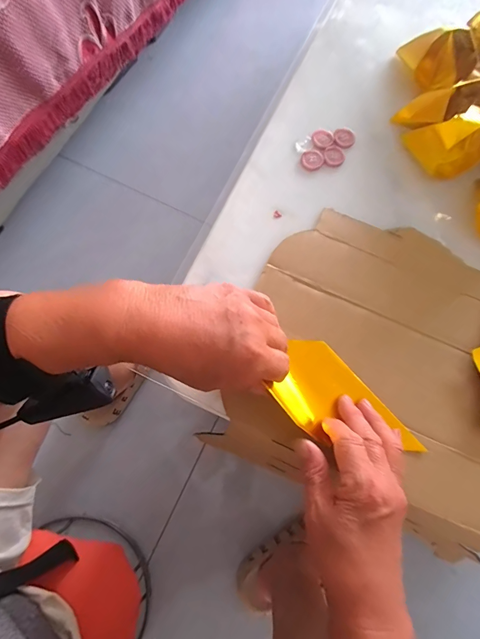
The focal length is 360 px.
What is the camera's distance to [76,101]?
0.72 meters

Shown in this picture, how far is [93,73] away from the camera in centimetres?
71.9

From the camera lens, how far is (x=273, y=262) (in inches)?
14.57

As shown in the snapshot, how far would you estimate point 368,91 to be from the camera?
44.8cm

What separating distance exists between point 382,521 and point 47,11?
2.740ft

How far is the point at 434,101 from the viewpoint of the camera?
0.40 meters

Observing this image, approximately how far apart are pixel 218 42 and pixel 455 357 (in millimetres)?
1248

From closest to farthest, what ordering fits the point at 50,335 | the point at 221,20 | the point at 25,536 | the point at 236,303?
the point at 50,335
the point at 236,303
the point at 25,536
the point at 221,20

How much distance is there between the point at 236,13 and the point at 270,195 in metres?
1.10

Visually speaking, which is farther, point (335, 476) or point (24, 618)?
point (24, 618)

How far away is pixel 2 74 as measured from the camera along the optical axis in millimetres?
577

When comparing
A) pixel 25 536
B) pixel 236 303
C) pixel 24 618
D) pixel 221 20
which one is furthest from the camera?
pixel 221 20

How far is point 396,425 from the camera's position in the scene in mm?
331

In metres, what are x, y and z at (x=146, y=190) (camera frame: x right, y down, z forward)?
(-0.329, -0.455, 1.280)

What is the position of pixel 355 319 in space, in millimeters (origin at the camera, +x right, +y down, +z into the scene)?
(116, 0, 366)

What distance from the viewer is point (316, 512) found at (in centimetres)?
26.1

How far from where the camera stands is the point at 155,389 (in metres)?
0.76

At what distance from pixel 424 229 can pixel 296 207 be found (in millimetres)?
143

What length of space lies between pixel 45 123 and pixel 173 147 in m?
0.62

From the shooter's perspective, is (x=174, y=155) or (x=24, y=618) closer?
(x=24, y=618)

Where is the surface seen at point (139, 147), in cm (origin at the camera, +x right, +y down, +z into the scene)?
(-33.5, -57.6, 121.8)

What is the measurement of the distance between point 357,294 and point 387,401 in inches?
4.30

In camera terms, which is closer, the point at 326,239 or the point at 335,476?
the point at 335,476
